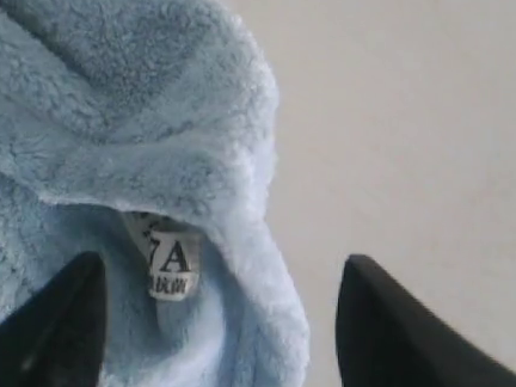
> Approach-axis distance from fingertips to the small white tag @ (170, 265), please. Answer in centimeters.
5
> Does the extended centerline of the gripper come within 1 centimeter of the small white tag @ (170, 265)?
Nope.
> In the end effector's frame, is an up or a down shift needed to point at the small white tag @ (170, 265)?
down
